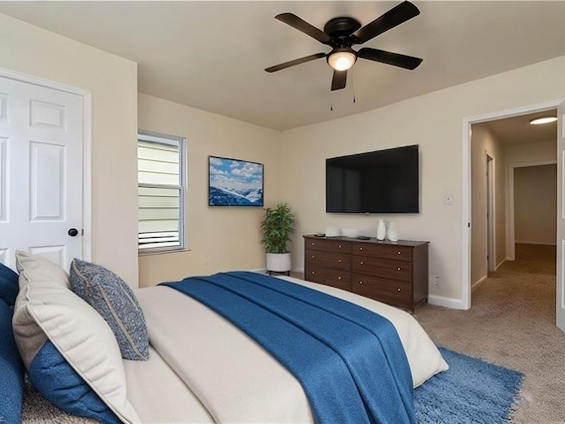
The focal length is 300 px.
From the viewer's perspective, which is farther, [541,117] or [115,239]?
[541,117]

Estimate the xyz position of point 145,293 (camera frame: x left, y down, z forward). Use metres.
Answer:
(0.87, 0.52, 1.94)

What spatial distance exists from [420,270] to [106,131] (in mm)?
3436

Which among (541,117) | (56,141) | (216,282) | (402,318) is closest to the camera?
(402,318)

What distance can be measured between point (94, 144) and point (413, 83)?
3.25m

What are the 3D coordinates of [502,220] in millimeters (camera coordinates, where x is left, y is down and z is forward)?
(-4603, 178, 6209)

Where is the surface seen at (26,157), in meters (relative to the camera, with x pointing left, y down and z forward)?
(1.99, -0.42, 2.39)

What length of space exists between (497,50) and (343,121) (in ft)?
6.92

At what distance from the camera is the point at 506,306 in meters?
3.30

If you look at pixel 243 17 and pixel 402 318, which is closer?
pixel 402 318

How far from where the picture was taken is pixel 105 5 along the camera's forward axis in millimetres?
2133

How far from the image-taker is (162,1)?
2074mm

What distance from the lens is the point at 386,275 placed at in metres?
3.29

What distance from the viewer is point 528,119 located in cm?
438

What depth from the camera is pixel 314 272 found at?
4.08m

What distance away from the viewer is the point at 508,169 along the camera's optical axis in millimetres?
6426

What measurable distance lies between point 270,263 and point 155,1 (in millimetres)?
3610

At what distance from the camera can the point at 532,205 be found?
845 centimetres

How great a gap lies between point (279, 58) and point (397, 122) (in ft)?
6.18

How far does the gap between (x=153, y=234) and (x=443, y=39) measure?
12.3ft

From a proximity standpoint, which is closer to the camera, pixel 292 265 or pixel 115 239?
pixel 115 239

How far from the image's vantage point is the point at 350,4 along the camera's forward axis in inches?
81.4

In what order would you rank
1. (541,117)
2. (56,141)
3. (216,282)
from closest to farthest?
(216,282), (56,141), (541,117)
